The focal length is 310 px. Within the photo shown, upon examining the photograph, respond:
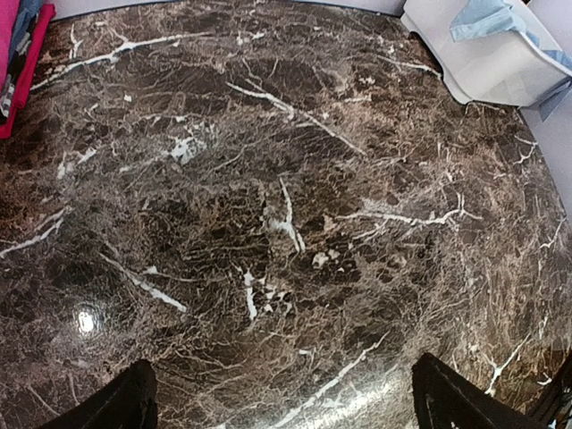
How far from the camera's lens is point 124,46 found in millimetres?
286

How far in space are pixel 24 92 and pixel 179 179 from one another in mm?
203

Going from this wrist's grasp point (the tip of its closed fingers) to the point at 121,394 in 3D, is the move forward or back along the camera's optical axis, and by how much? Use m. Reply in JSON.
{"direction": "back", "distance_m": 0.023}

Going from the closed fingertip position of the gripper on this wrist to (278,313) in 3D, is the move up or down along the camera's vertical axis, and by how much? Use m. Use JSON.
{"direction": "down", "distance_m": 0.026}

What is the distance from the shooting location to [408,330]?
0.891 ft

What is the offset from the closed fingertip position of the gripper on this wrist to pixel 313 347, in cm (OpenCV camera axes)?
(2.7, 5.7, 15.1)

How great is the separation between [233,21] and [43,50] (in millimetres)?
247

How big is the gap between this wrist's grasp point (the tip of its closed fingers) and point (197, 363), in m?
0.152

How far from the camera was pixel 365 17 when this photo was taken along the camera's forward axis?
1.414ft

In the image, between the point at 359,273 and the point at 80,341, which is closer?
the point at 80,341

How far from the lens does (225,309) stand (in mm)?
235

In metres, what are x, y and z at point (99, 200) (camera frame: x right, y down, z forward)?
(-0.153, -0.013, 0.232)

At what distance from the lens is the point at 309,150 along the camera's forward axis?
0.998ft

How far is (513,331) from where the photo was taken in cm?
31.2

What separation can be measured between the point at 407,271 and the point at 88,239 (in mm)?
299

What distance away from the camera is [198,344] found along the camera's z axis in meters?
0.220

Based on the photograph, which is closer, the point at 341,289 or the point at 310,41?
the point at 341,289

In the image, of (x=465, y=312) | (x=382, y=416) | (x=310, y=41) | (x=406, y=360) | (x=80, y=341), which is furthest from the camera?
(x=310, y=41)

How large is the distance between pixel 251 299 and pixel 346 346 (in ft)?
0.311

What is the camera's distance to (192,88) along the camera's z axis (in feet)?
0.956

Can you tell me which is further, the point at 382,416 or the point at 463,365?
the point at 463,365

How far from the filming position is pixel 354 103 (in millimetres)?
346

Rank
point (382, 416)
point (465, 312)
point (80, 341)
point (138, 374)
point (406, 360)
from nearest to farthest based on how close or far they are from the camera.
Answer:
1. point (138, 374)
2. point (80, 341)
3. point (382, 416)
4. point (406, 360)
5. point (465, 312)

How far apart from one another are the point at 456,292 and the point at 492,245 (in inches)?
4.26

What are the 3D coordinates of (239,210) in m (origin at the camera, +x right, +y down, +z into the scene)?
(-0.033, -0.005, 0.264)

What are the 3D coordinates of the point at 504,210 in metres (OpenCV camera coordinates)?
(0.340, -0.008, 0.374)

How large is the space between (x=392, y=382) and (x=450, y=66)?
17.90 inches
